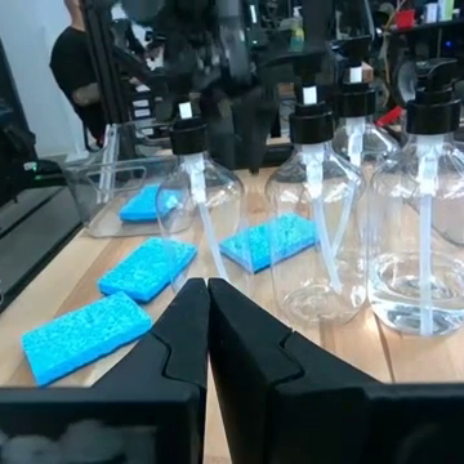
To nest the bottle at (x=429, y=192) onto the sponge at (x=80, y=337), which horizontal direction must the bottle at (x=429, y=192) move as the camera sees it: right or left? Left.
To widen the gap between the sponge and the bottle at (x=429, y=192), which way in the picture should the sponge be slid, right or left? Left.
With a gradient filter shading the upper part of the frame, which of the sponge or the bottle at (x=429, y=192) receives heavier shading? The bottle.
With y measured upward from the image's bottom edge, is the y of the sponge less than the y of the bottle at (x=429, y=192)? Yes.
